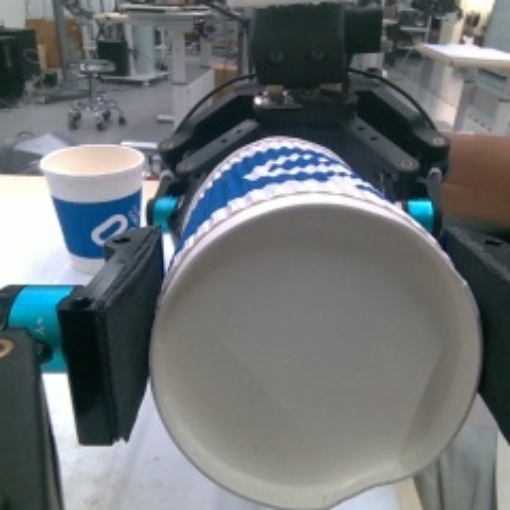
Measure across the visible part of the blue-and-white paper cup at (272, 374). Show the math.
Real size ~ 5.7 cm
Edges: (195, 466), (407, 216)
Apparent size = sqrt((407 - 195)**2 + (466 - 216)**2) = 328 px
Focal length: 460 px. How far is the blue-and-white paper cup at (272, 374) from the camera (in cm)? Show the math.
Depth = focal length * real size / apparent size = 460 * 5.7 / 328 = 8.0 cm
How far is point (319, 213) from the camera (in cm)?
7.4
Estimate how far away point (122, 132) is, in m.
3.11
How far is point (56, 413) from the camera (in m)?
0.24
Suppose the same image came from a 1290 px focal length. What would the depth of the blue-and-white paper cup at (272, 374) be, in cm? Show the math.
Depth = focal length * real size / apparent size = 1290 * 5.7 / 328 = 22.4 cm
